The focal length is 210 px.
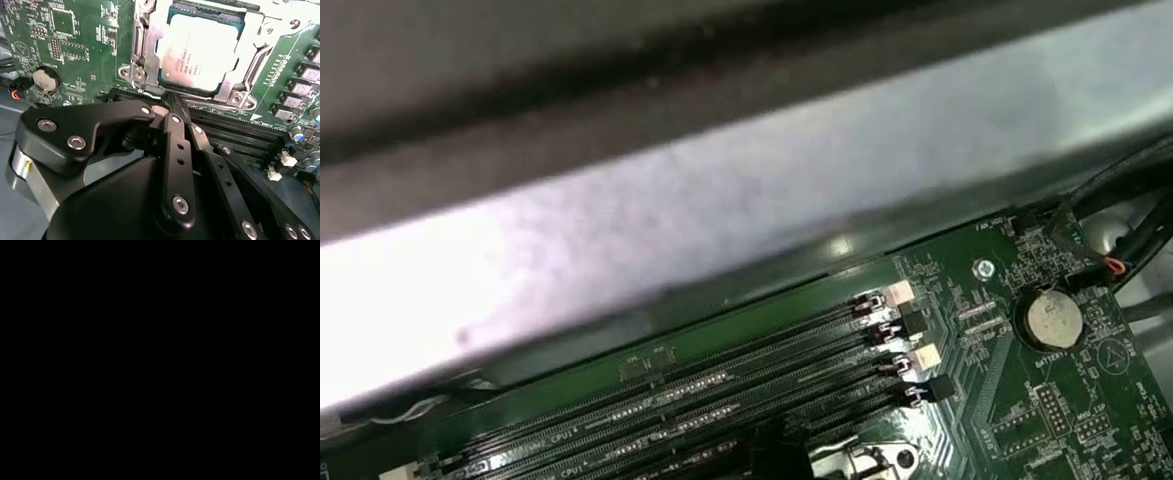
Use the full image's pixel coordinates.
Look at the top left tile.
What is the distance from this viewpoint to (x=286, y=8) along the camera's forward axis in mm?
106

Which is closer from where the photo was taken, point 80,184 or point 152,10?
point 80,184

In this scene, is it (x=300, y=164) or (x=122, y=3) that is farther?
(x=300, y=164)

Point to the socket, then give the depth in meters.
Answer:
[145,53], 0.132 meters

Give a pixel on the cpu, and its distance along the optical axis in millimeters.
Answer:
(201,53), 124 millimeters

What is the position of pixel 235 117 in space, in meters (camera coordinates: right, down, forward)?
(0.059, -0.002, 0.158)

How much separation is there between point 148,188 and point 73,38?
122mm

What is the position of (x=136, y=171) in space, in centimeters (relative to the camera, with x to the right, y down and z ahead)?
(-0.9, 2.0, 8.0)

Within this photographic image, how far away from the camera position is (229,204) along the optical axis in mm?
75

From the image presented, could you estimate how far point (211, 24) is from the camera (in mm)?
112

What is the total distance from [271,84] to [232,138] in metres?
0.053

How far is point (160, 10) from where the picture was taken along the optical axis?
115 millimetres

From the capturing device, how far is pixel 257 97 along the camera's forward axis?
14.3cm

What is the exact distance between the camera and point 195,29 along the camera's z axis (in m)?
0.116

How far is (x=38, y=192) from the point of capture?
6.9 cm

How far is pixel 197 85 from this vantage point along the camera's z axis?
0.454ft

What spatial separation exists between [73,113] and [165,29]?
2.89 inches

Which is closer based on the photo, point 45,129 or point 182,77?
point 45,129

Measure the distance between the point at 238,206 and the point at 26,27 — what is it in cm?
17.6

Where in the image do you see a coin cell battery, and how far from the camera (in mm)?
(43, 80), 167 mm
